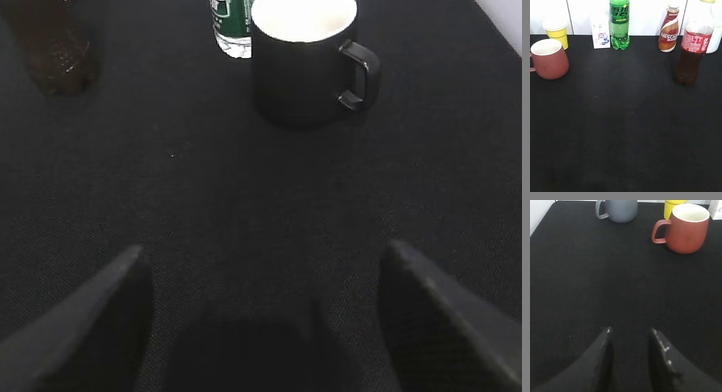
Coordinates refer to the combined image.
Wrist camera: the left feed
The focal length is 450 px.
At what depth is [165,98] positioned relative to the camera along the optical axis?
1.207 feet

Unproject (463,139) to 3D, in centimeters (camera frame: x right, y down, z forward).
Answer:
(14.3, -4.0, 31.6)

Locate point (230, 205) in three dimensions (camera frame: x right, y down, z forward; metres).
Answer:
(-0.020, 0.006, 0.304)

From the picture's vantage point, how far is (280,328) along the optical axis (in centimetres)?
25.4

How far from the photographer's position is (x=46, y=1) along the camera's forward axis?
0.318 m

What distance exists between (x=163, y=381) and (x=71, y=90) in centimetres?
25.2

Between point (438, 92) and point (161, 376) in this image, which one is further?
point (438, 92)

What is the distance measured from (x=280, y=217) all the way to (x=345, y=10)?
147 millimetres

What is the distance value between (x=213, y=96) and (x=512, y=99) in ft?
0.745

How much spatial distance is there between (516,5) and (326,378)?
1.136 feet

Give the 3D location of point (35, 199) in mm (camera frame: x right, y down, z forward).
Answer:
(-157, 3, 321)

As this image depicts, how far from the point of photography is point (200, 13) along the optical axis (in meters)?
0.429

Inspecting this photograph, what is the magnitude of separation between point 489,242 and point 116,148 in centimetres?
26.4

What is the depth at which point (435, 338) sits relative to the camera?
8.6 cm

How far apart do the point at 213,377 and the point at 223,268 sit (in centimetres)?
6.2

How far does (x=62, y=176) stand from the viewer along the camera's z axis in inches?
13.03

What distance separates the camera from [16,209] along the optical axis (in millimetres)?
317

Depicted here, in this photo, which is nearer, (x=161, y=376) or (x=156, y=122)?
(x=161, y=376)

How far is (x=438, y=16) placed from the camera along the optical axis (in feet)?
1.297

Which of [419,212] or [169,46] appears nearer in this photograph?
[419,212]

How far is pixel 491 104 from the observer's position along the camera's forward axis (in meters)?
0.332
